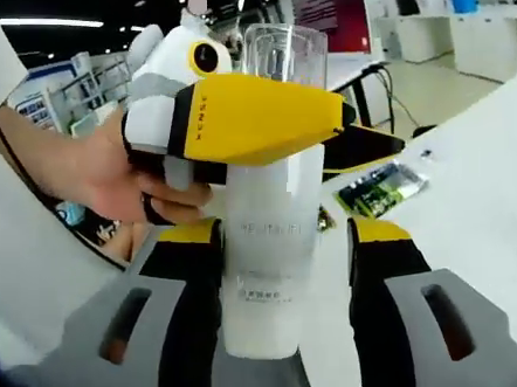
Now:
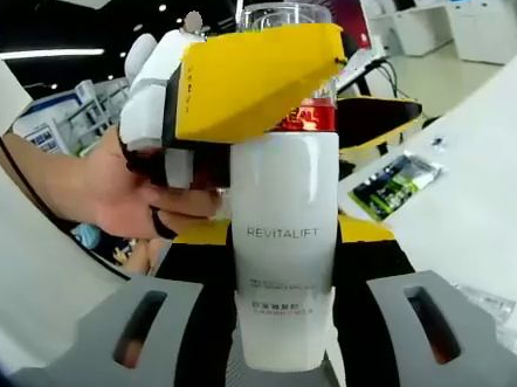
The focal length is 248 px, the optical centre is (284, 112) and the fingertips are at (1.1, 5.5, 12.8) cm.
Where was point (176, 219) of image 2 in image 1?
[167, 207]
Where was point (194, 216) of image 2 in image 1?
[185, 205]
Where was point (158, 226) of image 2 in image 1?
[149, 212]
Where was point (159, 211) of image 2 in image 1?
[152, 198]
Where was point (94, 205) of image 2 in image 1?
[85, 187]
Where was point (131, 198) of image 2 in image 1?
[124, 184]
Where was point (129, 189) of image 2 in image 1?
[123, 176]
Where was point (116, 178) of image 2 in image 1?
[111, 165]
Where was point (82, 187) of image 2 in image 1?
[74, 169]
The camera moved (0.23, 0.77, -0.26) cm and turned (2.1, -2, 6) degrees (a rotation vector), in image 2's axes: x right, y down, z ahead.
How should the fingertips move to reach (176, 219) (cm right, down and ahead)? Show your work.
Match in image 1: (167, 207)
Lens distortion: too large to triangulate
Depth: about 14.9 cm
Right of the camera: about -7.5 cm
Down from the camera: about 7.4 cm
From the fingertips = (right, down, depth) - fingertips = (-7.5, 7.4, 14.9) - (1.1, 5.5, 12.8) = (-8.6, 1.9, 2.1) cm
Would closing now pinch that exact spot? no
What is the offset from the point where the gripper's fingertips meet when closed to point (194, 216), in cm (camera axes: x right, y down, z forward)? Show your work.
Match in image 1: (185, 205)
Lens distortion: too large to triangulate
Depth: about 15.2 cm
Right of the camera: about -6.2 cm
Down from the camera: about 7.2 cm
From the fingertips = (right, down, depth) - fingertips = (-6.2, 7.2, 15.2) - (1.1, 5.5, 12.8) = (-7.3, 1.7, 2.4) cm
Would closing now pinch that exact spot? no
